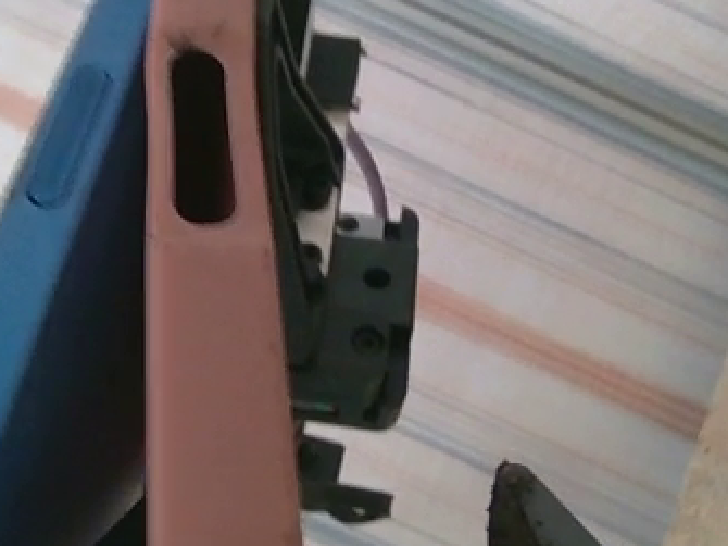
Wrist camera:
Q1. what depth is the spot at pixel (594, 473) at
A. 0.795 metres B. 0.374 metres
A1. A.

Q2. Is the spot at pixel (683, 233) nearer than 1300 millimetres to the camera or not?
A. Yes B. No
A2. A.

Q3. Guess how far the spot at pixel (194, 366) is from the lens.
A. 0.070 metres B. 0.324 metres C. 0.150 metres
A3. A.

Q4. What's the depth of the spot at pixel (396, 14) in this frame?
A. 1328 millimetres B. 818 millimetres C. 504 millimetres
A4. B.

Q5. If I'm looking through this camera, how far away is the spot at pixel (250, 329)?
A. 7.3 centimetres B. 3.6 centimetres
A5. A.

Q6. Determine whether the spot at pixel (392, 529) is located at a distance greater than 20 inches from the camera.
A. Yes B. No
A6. A.

